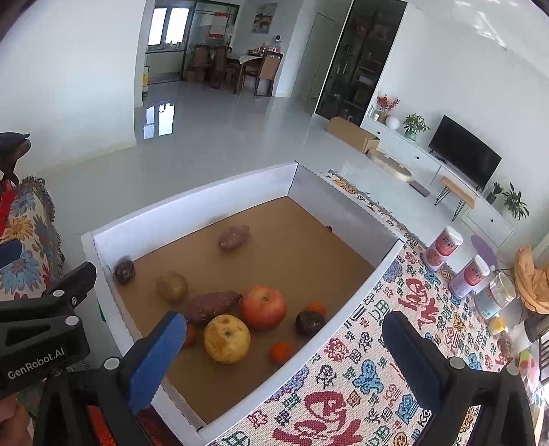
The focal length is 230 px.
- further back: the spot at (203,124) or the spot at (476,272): spot at (203,124)
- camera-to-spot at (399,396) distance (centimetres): 26.7
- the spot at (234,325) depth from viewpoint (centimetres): 27.3
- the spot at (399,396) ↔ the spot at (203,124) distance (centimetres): 262.0
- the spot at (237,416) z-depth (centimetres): 15.7
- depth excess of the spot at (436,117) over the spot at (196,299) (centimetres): 183.0
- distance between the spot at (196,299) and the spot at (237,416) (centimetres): 17.9
